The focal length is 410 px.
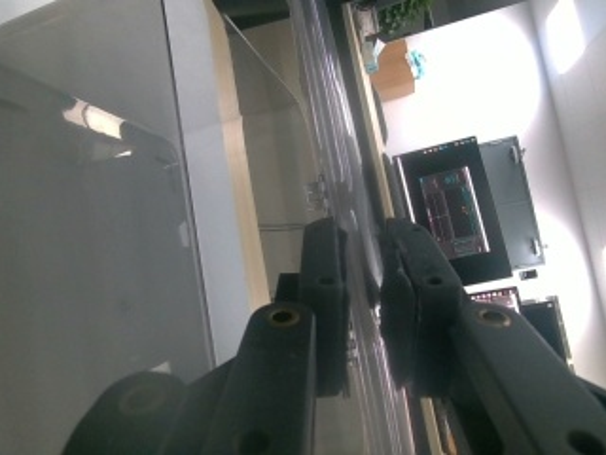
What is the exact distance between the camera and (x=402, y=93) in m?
4.129

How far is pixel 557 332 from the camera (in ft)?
11.566

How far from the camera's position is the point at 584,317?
11.942 ft

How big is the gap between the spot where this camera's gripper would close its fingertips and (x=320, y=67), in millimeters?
53

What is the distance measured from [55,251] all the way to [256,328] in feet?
0.522

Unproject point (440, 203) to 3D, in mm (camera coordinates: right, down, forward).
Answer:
(577, -100, 1692)

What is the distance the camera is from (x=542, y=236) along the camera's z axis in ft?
12.334

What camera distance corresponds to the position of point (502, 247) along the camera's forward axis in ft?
5.236

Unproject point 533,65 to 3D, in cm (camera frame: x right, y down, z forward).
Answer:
(223.7, -157.5, 385.2)

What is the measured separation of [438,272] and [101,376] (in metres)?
0.182

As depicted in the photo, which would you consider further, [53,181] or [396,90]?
[396,90]

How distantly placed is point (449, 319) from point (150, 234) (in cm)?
21.9

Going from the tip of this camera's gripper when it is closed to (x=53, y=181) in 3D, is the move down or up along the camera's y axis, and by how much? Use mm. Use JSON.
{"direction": "up", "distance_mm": 30}

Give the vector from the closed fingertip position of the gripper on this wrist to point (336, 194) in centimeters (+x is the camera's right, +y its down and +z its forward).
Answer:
(-0.6, -1.7, -0.7)

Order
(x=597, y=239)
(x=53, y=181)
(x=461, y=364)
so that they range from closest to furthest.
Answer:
(x=461, y=364) < (x=53, y=181) < (x=597, y=239)

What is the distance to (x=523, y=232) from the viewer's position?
12.511 ft

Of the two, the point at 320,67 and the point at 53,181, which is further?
the point at 53,181

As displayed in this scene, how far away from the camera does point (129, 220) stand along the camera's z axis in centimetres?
24.1

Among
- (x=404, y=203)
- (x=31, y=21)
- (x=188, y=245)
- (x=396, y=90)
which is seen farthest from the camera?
(x=396, y=90)

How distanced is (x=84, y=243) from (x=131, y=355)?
64 mm

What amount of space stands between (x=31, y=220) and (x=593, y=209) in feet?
14.026

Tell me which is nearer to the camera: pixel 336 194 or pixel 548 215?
pixel 336 194

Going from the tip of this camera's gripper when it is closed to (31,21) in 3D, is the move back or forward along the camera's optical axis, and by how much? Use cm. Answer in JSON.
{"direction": "forward", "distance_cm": 3.9}

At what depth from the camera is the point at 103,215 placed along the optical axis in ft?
0.732

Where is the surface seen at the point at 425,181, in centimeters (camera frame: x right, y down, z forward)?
(52.1, -19.8, 172.2)

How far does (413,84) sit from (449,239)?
293.5 centimetres

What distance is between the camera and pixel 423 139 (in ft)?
13.440
